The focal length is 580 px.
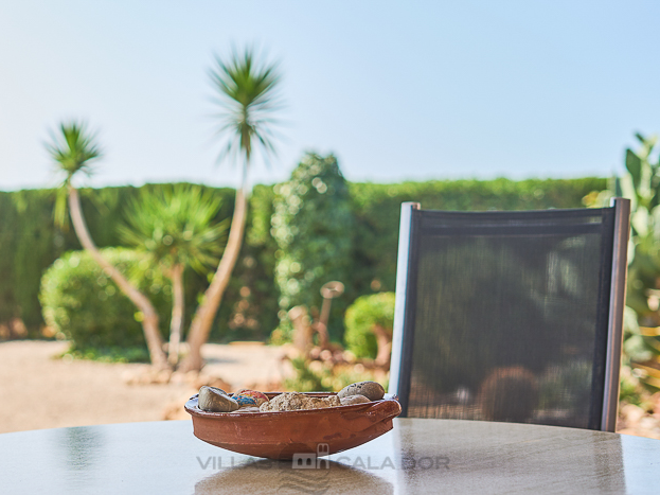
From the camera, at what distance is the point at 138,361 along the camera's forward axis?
6.54 m

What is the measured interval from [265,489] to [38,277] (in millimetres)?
8511

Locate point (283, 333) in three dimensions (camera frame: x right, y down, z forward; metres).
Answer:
(-0.59, 1.08, 7.32)

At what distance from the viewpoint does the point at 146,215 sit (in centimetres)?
606

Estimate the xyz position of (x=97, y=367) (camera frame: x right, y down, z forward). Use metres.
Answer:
(-2.43, 1.25, 6.05)

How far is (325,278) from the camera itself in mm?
7004

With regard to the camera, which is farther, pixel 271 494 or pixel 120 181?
pixel 120 181

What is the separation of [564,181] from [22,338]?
24.8 feet

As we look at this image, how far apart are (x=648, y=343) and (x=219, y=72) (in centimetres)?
416

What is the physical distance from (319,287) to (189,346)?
1.98 meters

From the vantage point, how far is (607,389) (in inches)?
41.5

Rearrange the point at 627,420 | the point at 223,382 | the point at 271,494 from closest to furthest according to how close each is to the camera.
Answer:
the point at 271,494, the point at 627,420, the point at 223,382

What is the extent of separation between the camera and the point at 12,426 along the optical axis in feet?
12.5

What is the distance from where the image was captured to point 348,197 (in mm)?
7183

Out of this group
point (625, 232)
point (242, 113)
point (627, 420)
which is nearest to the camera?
point (625, 232)

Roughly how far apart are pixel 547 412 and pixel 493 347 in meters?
0.15

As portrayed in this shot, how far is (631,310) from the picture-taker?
12.5 ft

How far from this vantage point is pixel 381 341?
5088 millimetres

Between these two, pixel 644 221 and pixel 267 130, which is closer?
pixel 644 221

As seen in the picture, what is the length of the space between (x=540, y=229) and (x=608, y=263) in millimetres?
137

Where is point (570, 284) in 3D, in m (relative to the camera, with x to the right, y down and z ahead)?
(0.46, 0.07, 1.12)

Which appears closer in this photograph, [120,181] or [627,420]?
[627,420]

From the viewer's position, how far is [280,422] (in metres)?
0.63
